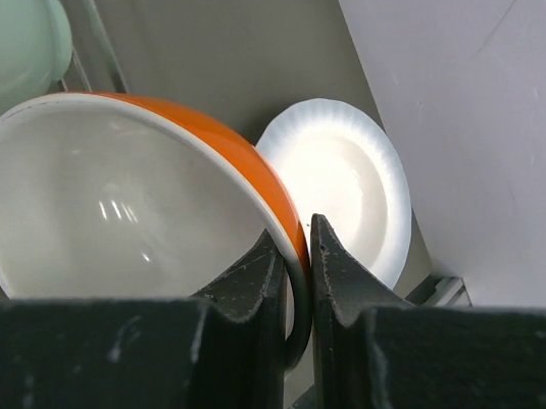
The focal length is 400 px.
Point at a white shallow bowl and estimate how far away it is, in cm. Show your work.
Location: (342, 179)
Edges: (300, 102), (398, 279)
Apparent size = sqrt((398 - 300)**2 + (279 - 102)**2) = 202 px
Real size ~ 20.9 cm
Depth = focal length * real size / apparent size = 400 * 20.9 / 202 = 41.4 cm
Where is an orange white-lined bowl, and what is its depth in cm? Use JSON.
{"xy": [139, 199], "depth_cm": 17.2}
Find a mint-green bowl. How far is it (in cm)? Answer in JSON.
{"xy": [15, 24], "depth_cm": 17.0}
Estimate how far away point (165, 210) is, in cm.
17.2
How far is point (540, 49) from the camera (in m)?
0.40
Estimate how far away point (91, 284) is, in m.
0.17
